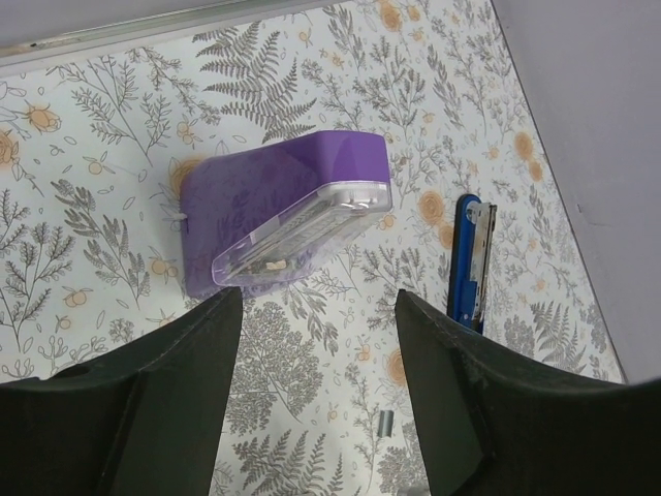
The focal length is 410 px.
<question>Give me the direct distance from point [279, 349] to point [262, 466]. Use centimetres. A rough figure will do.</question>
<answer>10</answer>
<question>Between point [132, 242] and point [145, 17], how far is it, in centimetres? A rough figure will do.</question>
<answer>19</answer>
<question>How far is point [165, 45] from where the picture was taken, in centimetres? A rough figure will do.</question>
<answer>34</answer>
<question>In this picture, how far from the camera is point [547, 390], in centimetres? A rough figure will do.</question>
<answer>6</answer>
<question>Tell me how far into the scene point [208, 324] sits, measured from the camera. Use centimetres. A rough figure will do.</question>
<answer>11</answer>
